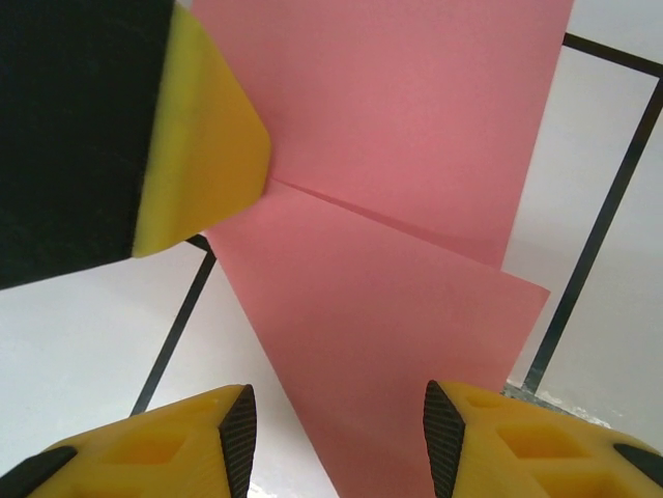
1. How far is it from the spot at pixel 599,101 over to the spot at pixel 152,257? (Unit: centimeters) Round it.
Roughly 14 centimeters.
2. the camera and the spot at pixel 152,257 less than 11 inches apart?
yes
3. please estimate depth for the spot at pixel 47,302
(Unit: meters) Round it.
The spot at pixel 47,302 sits about 0.13 meters away.
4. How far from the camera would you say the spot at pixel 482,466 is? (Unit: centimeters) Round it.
6 centimeters.
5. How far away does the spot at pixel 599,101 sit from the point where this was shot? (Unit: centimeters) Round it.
Looks like 12 centimeters.
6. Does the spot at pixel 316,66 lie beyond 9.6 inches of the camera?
no
